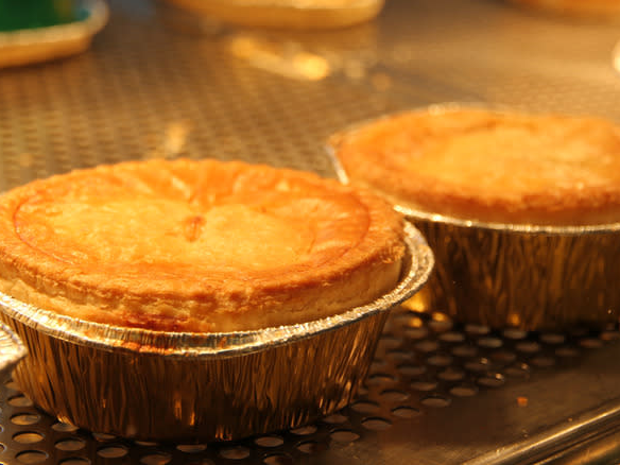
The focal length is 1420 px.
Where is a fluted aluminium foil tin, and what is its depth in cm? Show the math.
Position in the image: (194, 365)
Edge pixels: (16, 372), (369, 359)
Apparent size = √((369 − 16)² + (372 − 359)²) = 353 px
Real size ≈ 9.2 cm
Distance from the camera = focal length × real size ÷ apparent size = 1420 × 9.2 ÷ 353 = 37.0 cm
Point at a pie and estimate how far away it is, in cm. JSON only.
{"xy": [190, 245], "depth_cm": 39.2}
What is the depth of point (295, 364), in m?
0.371
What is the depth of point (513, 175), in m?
0.460
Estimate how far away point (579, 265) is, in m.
0.437
